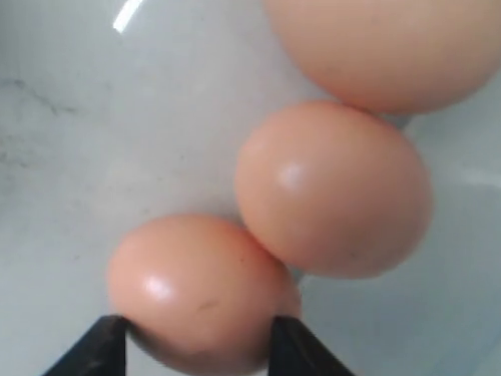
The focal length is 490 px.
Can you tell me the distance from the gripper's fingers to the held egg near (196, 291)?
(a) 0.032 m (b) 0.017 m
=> (b) 0.017 m
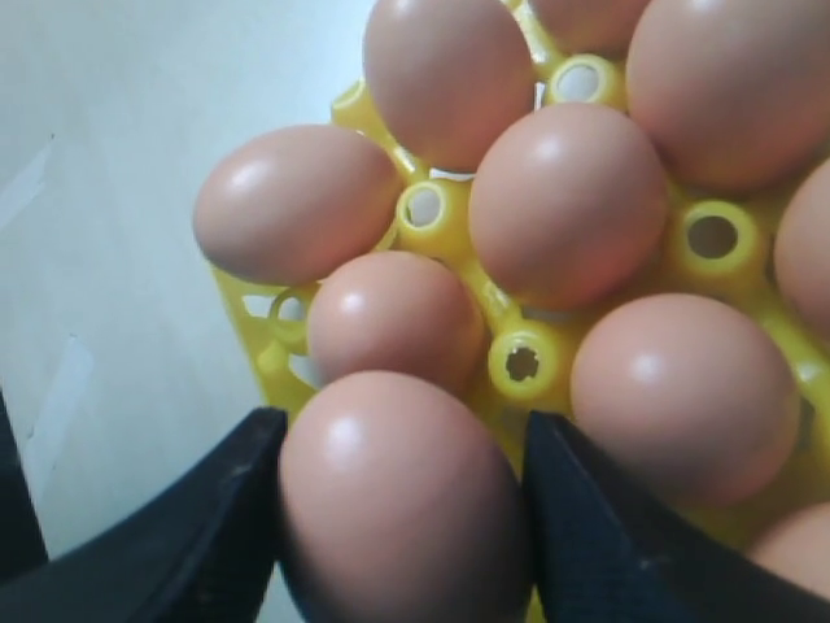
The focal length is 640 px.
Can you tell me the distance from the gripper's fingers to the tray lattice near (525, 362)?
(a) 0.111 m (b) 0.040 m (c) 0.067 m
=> (b) 0.040 m
